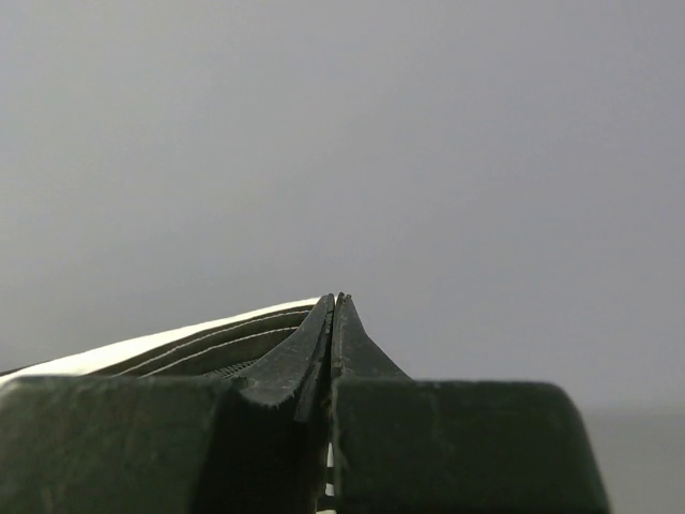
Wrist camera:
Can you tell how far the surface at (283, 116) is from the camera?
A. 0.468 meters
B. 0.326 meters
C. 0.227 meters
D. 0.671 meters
B. 0.326 meters
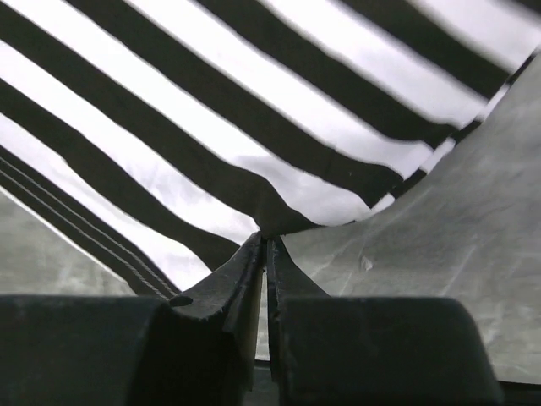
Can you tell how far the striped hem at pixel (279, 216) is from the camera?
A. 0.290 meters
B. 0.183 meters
B. 0.183 meters
